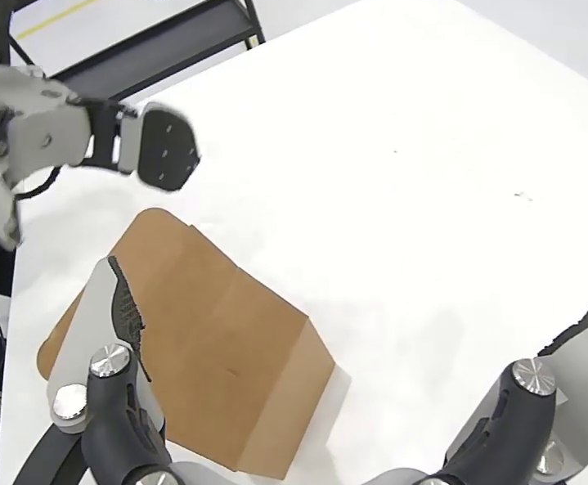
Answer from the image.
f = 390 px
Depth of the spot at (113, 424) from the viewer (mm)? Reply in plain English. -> The range from the camera to the spot at (113, 424) is 76 millimeters.
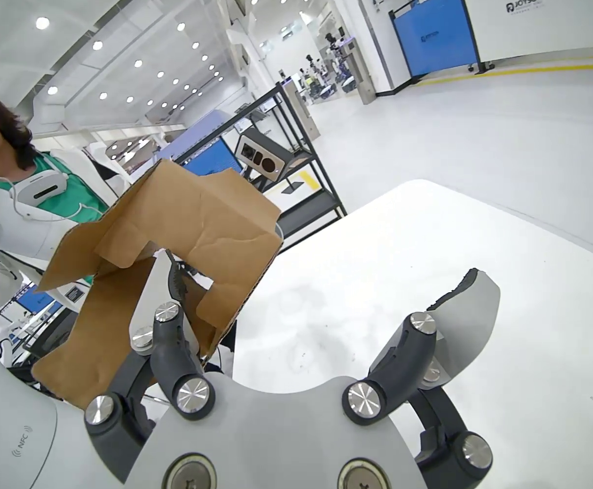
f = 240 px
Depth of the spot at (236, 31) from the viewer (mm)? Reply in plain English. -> The range from the camera to the spot at (236, 31) is 4206 millimeters.
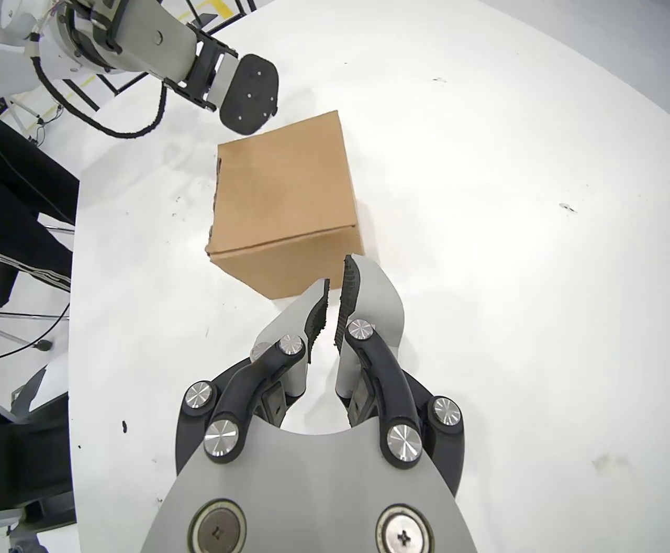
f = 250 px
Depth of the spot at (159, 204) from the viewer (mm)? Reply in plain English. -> The range from the camera to the spot at (159, 204) is 282 millimeters.
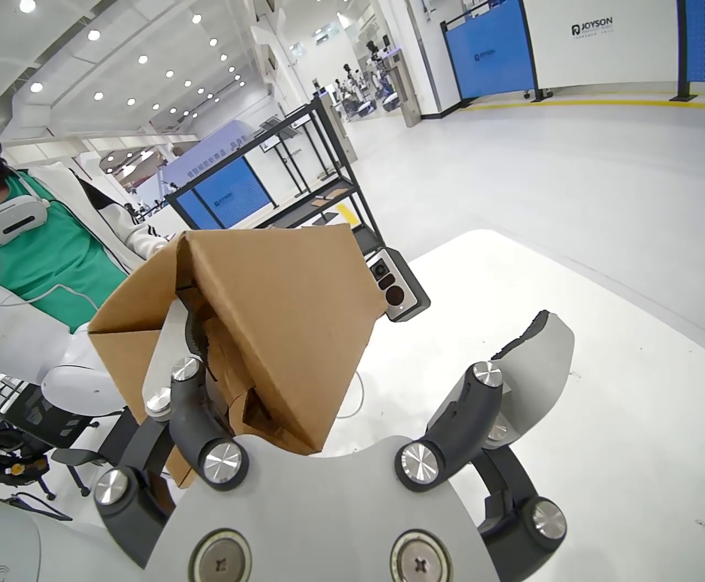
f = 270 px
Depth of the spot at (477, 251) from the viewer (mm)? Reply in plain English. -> The range from the camera to the spot at (477, 251) is 555 millimeters.
